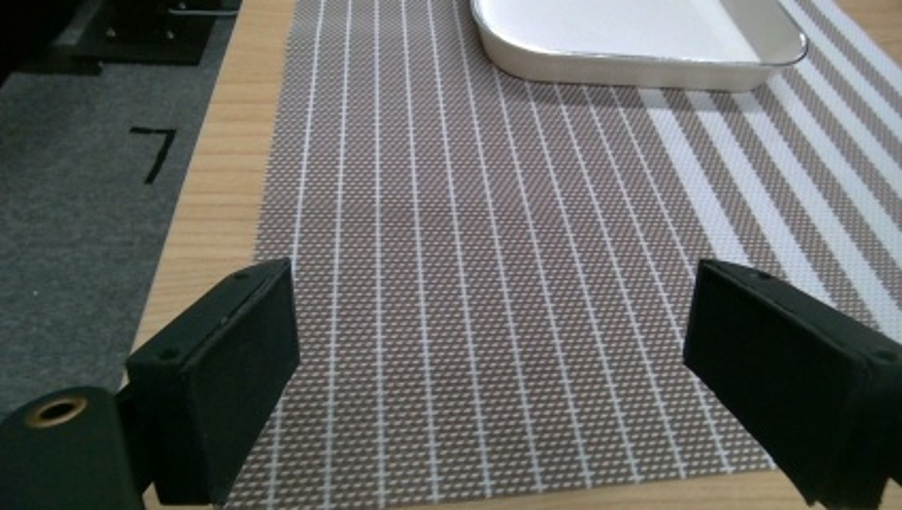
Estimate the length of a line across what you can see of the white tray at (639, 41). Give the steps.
Physical span ~ 14.4 cm
Opposite edges: (483, 45), (807, 45)
Span in pixels = 807 - 483 = 324 px
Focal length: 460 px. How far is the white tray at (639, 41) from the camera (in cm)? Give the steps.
Distance from the camera = focal length * physical span / span in pixels = 460 * 14.4 / 324 = 20.4 cm
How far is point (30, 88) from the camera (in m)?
1.079
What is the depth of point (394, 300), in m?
0.137
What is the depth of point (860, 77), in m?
0.226
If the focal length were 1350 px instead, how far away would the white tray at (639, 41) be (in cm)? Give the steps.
Distance from the camera = focal length * physical span / span in pixels = 1350 * 14.4 / 324 = 60.0 cm
